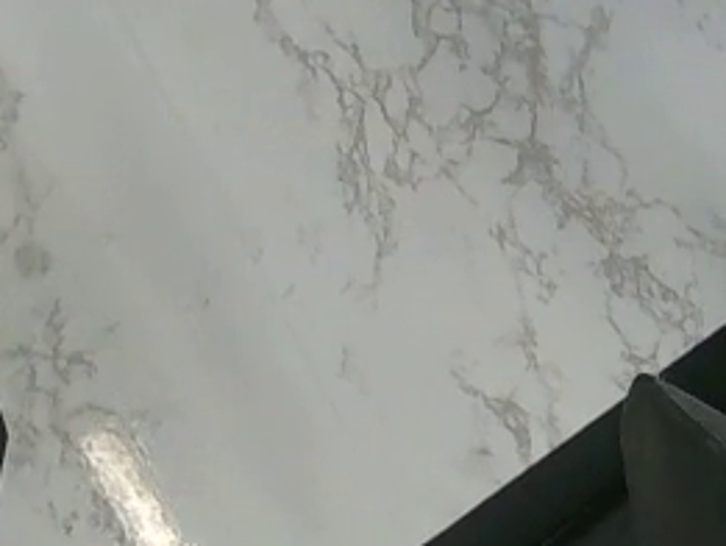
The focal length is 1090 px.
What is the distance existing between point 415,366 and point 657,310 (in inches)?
5.37

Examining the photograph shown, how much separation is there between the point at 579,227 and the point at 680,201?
66mm

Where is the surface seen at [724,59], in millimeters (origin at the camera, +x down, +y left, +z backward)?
(-112, -190, -581)

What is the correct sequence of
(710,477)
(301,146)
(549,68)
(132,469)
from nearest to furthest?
1. (710,477)
2. (132,469)
3. (301,146)
4. (549,68)

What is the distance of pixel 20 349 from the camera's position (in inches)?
15.00

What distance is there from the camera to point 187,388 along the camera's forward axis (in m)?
0.41

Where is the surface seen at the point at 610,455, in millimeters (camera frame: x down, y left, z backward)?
(82, -111, -493)

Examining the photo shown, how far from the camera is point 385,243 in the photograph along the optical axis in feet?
1.51

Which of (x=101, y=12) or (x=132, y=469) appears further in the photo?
(x=101, y=12)

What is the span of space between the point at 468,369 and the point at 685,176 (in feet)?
0.55

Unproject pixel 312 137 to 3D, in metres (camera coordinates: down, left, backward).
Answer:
(-0.056, 0.021, -0.455)

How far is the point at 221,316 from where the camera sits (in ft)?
1.37

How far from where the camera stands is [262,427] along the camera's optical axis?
0.42 metres

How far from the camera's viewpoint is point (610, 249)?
1.688 ft

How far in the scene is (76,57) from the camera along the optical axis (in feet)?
1.36

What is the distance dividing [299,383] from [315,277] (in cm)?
4.4

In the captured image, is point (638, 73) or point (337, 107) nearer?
point (337, 107)

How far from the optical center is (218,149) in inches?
17.08

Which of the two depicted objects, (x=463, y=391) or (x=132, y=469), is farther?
(x=463, y=391)

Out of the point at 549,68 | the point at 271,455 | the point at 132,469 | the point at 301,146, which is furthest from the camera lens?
the point at 549,68

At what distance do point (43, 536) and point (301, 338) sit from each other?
124 millimetres

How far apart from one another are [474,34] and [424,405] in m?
0.18

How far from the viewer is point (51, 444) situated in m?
0.38
